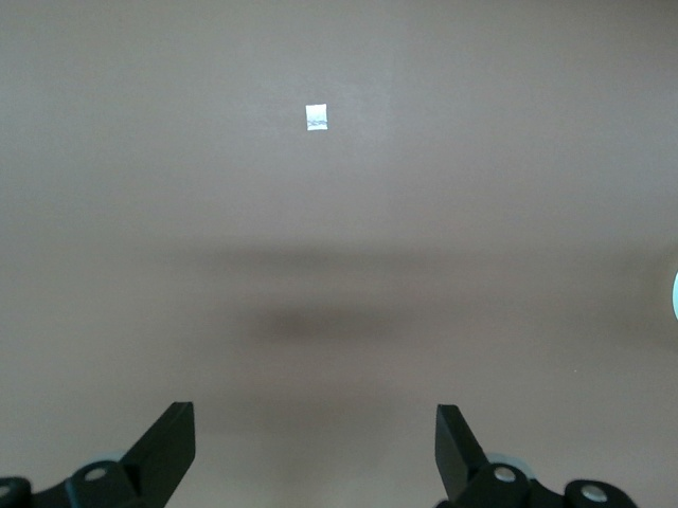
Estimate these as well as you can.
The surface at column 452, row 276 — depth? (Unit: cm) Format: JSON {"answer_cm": 54.4}
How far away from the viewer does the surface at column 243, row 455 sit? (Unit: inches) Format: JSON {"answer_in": 23.3}
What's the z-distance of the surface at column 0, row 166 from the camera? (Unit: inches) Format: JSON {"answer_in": 19.5}
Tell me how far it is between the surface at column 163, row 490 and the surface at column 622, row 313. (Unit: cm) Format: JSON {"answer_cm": 62.5}
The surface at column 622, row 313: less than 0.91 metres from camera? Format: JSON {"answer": true}
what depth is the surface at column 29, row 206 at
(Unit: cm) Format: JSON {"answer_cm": 50.6}
